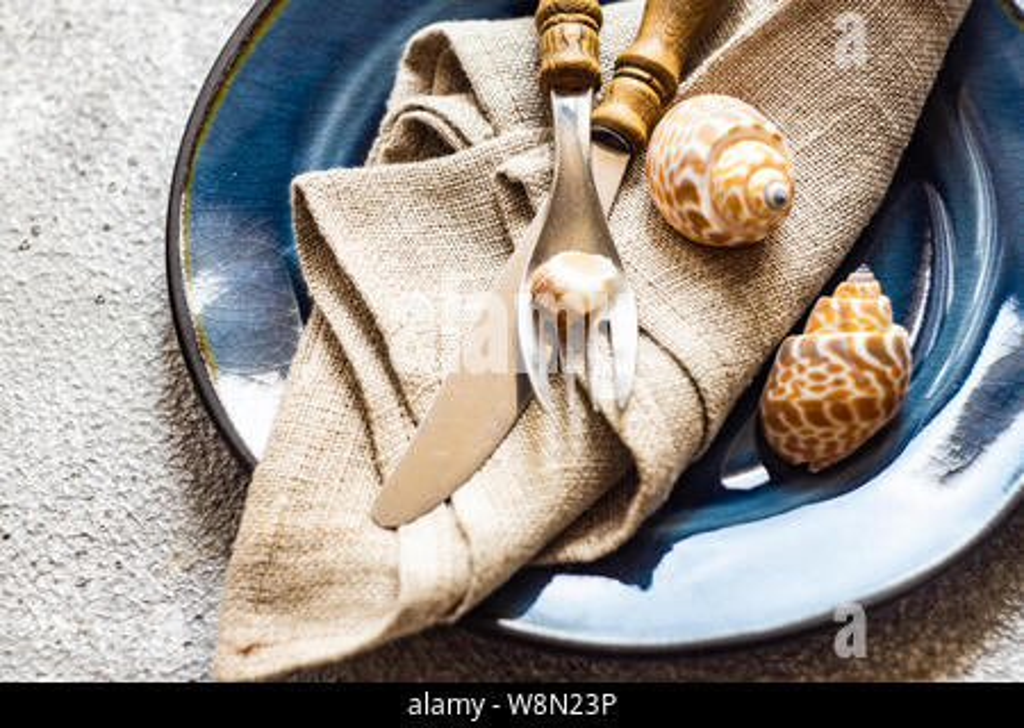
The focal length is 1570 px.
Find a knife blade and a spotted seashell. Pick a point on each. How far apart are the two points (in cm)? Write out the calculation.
Knife blade: at (465, 408), depth: about 38.6 cm
Spotted seashell: at (836, 376), depth: about 38.6 cm
Gap in the image plane: about 9.1 cm
Depth gap = 38.6 - 38.6 = 0.0 cm
Straight-line distance = sqrt(gap in the image plane^2 + depth gap^2) = sqrt(9.1^2 + 0.0^2) = 9.1 cm
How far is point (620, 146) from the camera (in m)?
0.410
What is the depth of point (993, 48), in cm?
42.7
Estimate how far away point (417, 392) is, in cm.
38.9
